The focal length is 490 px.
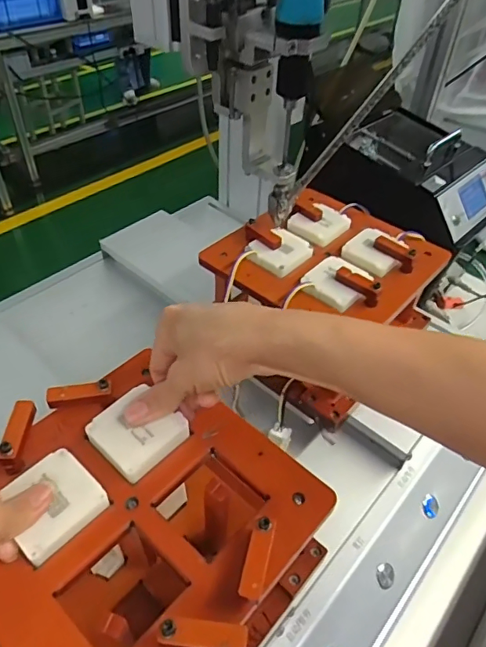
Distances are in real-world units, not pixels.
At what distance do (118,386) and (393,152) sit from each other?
0.579 metres

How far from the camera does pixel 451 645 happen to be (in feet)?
1.886

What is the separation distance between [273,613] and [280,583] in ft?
0.067

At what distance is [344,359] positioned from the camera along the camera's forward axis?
26.2 centimetres

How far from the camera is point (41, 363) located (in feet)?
1.764

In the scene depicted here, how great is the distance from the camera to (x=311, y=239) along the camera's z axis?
492 millimetres

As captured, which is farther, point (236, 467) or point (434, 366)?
point (236, 467)

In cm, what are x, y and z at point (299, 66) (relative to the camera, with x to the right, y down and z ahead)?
(4.4, -19.8, 37.4)

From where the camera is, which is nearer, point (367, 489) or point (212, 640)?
point (212, 640)

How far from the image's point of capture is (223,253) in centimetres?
47.8

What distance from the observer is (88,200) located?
90.85 inches

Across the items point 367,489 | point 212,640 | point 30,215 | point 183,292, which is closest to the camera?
point 212,640

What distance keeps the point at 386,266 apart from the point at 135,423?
277 millimetres

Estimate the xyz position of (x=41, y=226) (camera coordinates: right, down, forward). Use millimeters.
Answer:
(-927, -446, 2238)

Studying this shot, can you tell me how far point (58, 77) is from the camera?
2.368 metres

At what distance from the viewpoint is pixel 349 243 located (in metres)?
0.481

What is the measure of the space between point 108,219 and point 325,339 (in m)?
2.259

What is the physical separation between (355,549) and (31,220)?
7.030 ft

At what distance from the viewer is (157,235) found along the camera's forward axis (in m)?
0.699

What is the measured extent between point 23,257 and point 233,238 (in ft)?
6.466

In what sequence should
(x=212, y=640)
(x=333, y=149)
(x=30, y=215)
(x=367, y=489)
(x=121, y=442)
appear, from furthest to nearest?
(x=30, y=215)
(x=367, y=489)
(x=333, y=149)
(x=121, y=442)
(x=212, y=640)

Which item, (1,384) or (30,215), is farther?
(30,215)

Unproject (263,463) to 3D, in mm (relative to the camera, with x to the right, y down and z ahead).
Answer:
(14, 93, 324)
